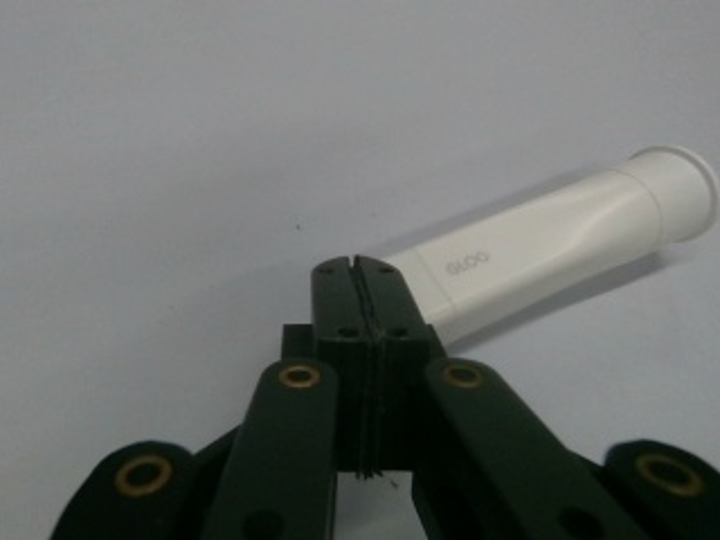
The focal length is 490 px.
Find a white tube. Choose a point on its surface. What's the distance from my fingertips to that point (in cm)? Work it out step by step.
Where the fingertips would meet: pixel (343, 302), depth ≈ 11.4 cm
White tube: pixel (491, 266), depth ≈ 10.9 cm
Ahead = object depth - fingertip depth = 10.9 - 11.4 = -0.5 cm
Right of the fingertips ≈ 3.3 cm
Down from the fingertips ≈ -0.8 cm
Straight-line distance = sqrt(ahead^2 + right^2 + down^2) = sqrt((-0.5)^2 + 3.3^2 + (-0.8)^2) = 3.4 cm
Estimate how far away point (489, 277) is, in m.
0.108
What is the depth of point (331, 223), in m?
0.136
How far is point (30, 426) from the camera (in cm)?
10.6
